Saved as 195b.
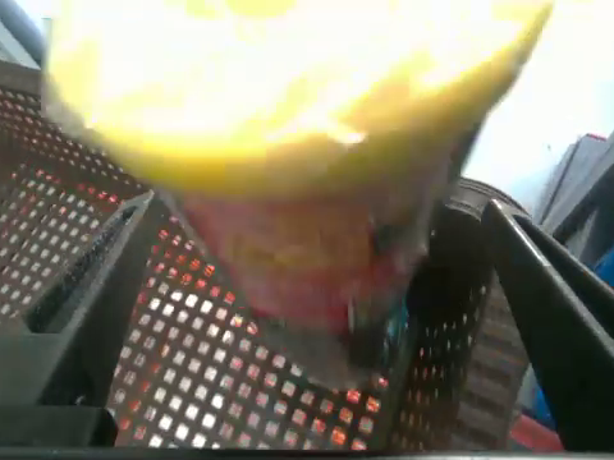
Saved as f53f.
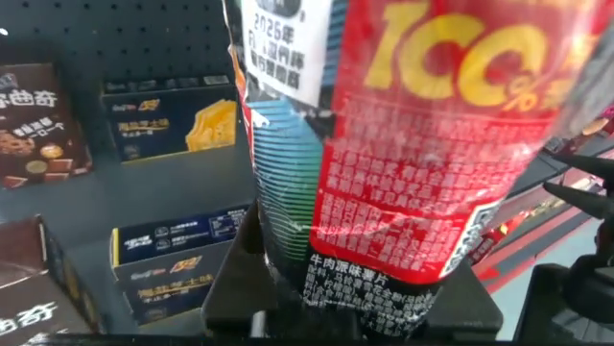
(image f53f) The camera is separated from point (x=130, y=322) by 28.0 centimeters.
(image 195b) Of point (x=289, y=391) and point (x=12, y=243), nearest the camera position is point (x=289, y=391).
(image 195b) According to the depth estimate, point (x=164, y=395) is 26.0 centimeters from the camera.
